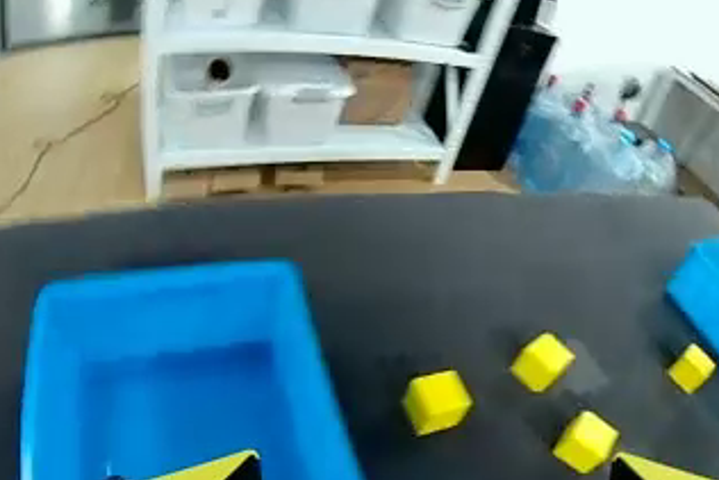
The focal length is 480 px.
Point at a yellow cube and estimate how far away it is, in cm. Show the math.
Position in the image: (435, 401)
Edge pixels: (407, 411), (466, 391)
Apparent span = √((466 - 407)² + (411 - 391)²) = 62 px
Real span ≈ 4.2 cm
Distance = focal length · real span / apparent span = 480 · 4.2 / 62 = 32.5 cm
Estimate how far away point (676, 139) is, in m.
2.968
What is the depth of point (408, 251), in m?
0.453
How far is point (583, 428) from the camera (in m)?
0.326
